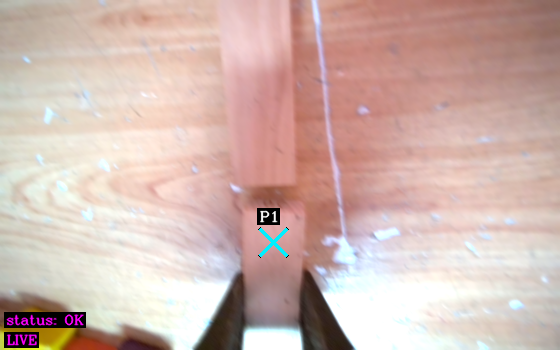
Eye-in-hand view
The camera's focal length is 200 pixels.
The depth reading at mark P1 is 8 cm.
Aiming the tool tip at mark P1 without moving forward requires 0 cm to the left and 3 cm up.
